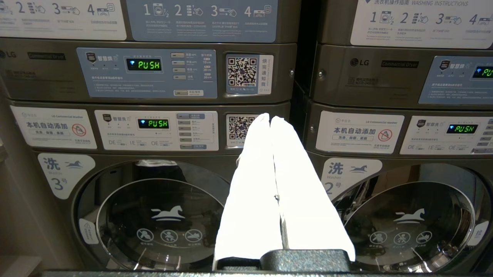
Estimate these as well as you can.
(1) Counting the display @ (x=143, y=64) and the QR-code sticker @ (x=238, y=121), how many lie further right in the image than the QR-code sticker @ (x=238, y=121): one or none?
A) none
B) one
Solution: A
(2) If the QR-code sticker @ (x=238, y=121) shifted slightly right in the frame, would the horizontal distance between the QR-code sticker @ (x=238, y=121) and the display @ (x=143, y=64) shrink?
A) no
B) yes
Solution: A
